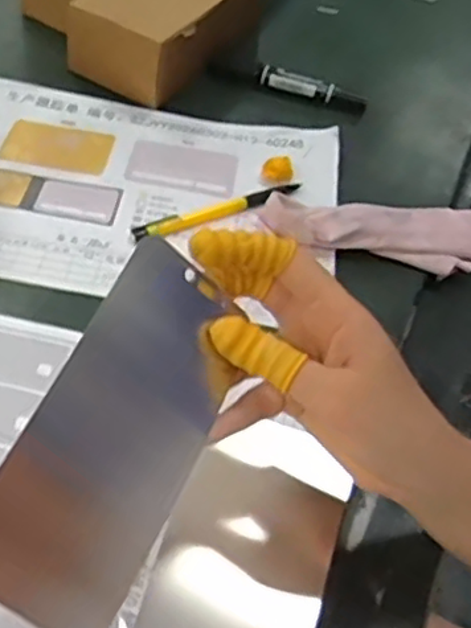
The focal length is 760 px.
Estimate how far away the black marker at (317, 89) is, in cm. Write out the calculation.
Edge pixels: (256, 74), (367, 106)
Real size across the view ≈ 10.3 cm
Apparent size = √((367 − 256)² + (106 − 74)²) = 116 px
Distance from the camera = focal length × real size ÷ apparent size = 760 × 10.3 ÷ 116 = 67.5 cm
